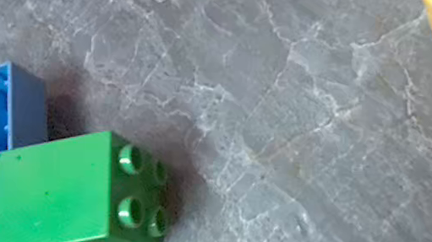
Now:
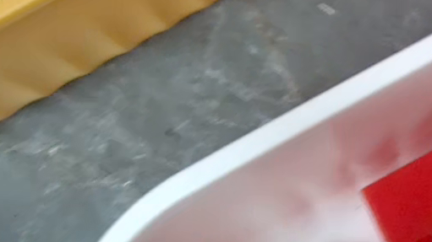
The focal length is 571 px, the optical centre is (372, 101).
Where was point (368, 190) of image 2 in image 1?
out of view
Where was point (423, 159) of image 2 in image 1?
out of view
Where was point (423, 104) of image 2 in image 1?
out of view
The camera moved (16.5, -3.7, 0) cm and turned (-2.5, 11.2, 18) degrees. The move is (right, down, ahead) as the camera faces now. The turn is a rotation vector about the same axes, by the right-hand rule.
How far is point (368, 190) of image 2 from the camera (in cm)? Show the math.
Match in image 1: out of view, so can't triangulate
Estimated depth ~ 15.7 cm
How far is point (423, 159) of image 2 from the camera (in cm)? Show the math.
Match in image 1: out of view, so can't triangulate
Estimated depth ~ 15.9 cm
